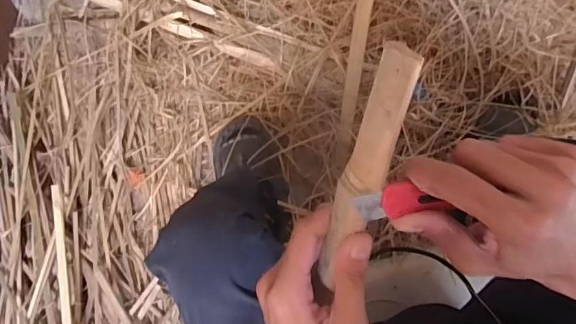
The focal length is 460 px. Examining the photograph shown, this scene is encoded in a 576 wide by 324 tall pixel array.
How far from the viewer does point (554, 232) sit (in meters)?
0.265

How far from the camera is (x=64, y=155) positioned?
1039 mm

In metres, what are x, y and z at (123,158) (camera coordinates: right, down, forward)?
(-0.365, -0.008, 1.023)

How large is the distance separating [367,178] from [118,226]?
33.24 inches

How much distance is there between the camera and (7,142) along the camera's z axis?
40.77 inches

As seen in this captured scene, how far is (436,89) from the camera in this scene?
832mm

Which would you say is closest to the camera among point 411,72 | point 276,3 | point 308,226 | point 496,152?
point 411,72

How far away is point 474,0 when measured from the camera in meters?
0.795

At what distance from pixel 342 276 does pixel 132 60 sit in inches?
32.83

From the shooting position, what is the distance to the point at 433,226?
28.4 cm

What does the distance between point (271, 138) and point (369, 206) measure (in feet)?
2.125

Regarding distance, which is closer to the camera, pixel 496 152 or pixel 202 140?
pixel 496 152

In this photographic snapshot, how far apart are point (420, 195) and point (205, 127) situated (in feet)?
2.490

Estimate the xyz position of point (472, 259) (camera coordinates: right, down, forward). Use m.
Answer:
(0.119, 0.062, 0.296)

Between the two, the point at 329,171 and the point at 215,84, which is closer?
the point at 329,171

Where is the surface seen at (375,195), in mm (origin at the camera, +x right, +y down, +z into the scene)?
(54, 20, 282)

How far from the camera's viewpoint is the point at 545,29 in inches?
31.29

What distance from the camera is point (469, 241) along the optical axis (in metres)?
0.295

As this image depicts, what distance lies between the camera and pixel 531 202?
260 millimetres

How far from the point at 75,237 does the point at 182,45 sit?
1.525ft

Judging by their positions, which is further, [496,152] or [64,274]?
[64,274]

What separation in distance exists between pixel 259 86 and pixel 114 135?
0.353m

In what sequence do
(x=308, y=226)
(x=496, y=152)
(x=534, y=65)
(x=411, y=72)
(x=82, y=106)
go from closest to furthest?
1. (x=411, y=72)
2. (x=496, y=152)
3. (x=308, y=226)
4. (x=534, y=65)
5. (x=82, y=106)
